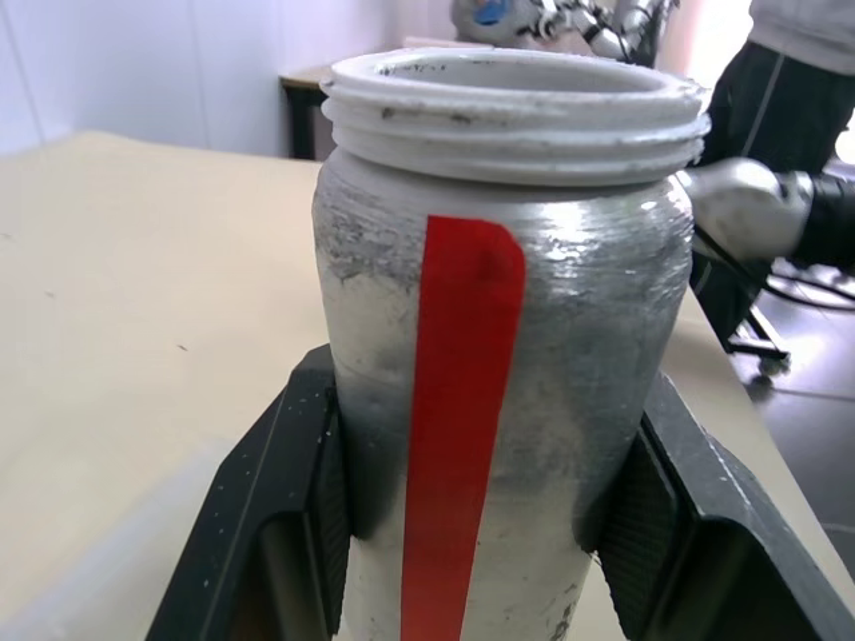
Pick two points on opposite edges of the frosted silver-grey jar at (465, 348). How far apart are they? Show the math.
Physical size ≈ 4.0 cm
Endpoints: (328, 335), (656, 367)
Size in pixels = √((656 − 328)² + (367 − 335)²) = 330 px
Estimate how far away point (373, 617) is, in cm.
8.3
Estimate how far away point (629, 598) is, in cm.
6.8
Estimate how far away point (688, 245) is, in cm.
6.3
